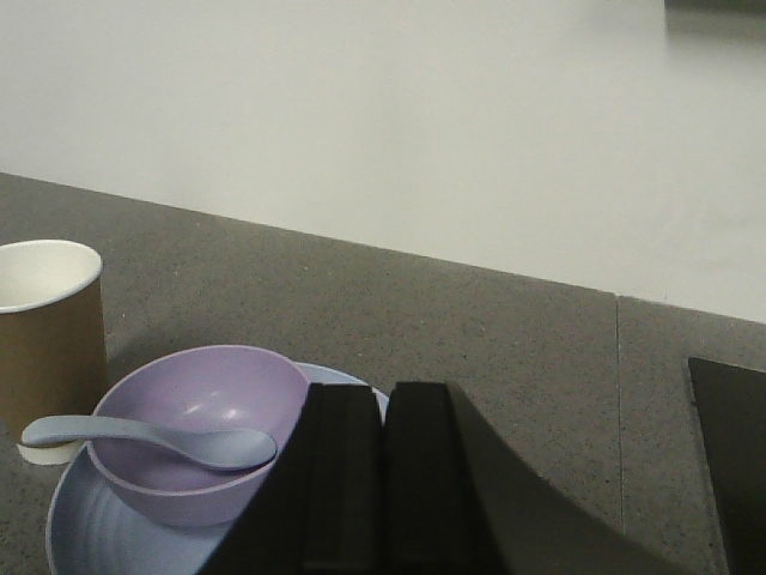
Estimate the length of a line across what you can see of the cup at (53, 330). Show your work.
True size ≈ 15.1 cm
Edge pixels: (53, 240), (53, 464)
Size in pixels = 464 - 240 = 224 px
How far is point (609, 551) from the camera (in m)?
0.067
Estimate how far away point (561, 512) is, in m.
0.075
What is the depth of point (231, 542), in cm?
7.1
